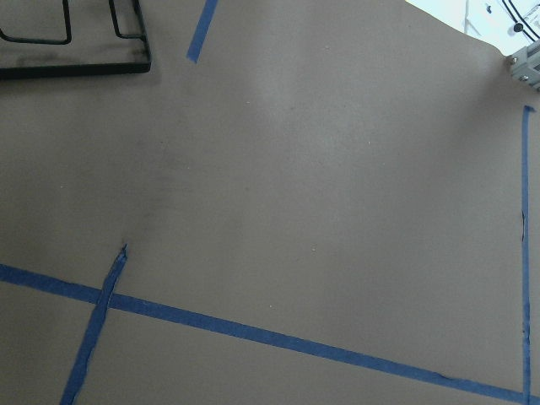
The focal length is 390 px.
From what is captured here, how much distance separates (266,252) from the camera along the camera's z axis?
32.0 centimetres

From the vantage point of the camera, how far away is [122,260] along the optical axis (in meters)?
0.279

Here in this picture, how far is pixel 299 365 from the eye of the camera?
307mm

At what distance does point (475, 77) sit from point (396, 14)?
4.85 inches

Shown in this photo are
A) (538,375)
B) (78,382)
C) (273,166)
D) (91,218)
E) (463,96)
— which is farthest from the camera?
(463,96)

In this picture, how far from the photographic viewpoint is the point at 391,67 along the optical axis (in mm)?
423

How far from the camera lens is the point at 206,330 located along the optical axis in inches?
11.35

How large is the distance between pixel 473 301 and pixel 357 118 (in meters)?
0.214

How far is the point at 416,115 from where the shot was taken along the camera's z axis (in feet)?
1.375

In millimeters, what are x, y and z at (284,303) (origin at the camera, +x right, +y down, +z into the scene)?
(12, 79, 315)

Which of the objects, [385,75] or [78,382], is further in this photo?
[385,75]

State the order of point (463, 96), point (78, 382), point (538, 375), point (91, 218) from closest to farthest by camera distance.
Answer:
point (78, 382) → point (91, 218) → point (538, 375) → point (463, 96)

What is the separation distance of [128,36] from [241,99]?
103mm

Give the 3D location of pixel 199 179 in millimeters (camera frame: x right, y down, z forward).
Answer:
(-57, -20, 315)

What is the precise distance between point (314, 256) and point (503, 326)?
0.715 feet

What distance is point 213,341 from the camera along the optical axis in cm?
28.8

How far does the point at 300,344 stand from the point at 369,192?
0.154 metres

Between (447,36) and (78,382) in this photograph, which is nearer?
(78,382)

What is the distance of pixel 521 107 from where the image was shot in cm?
48.8

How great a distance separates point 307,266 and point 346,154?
0.116 metres

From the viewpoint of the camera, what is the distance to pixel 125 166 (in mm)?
296

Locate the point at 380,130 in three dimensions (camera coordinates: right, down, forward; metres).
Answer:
(0.112, -0.075, 0.396)

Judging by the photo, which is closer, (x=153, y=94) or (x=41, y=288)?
(x=41, y=288)
